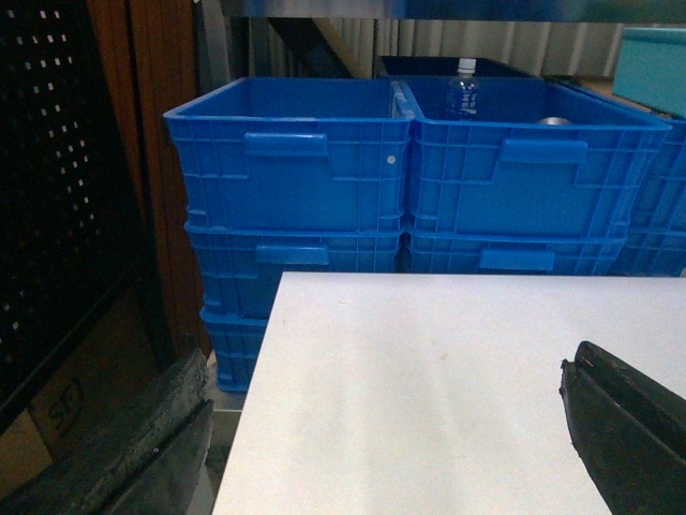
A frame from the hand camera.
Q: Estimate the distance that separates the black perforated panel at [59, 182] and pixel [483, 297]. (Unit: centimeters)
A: 77.7 centimeters
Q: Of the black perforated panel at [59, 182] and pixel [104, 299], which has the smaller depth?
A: The black perforated panel at [59, 182]
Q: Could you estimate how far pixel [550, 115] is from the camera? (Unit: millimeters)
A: 882 millimeters
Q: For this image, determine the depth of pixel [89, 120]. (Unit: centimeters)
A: 86.6 centimeters
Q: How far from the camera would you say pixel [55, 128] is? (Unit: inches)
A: 30.9 inches
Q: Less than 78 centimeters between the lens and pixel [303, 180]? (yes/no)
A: Yes
